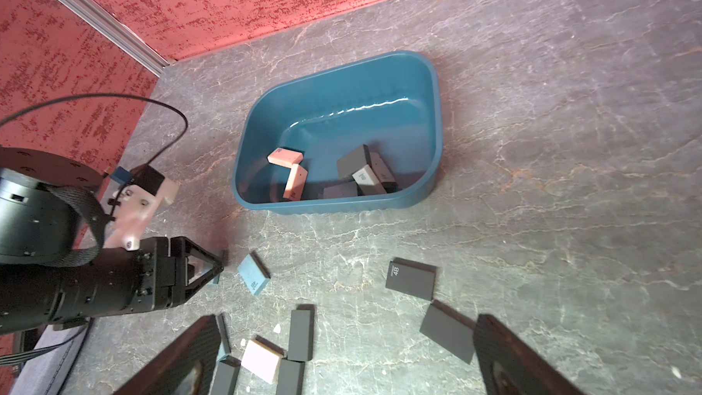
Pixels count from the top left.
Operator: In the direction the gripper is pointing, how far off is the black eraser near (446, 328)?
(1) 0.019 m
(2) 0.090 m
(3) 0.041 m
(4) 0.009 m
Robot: (2)
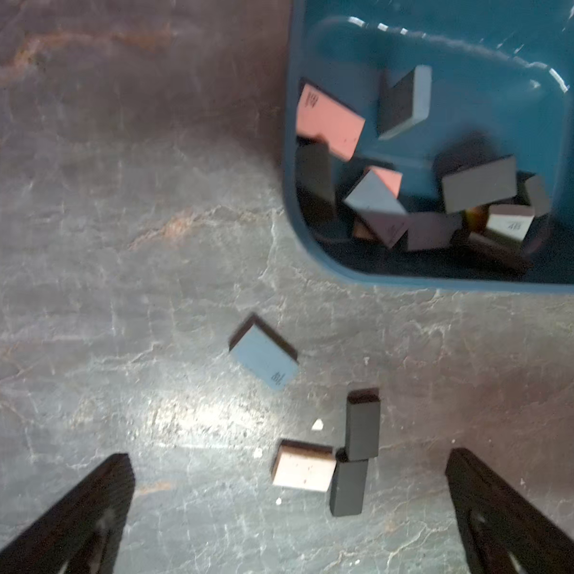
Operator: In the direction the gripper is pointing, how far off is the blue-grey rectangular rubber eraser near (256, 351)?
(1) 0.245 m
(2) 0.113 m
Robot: (2)
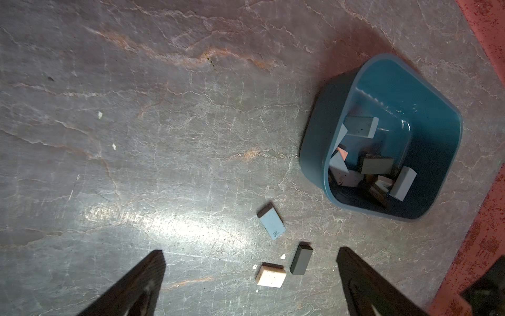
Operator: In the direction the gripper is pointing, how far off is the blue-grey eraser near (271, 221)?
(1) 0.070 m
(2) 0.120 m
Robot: (2)
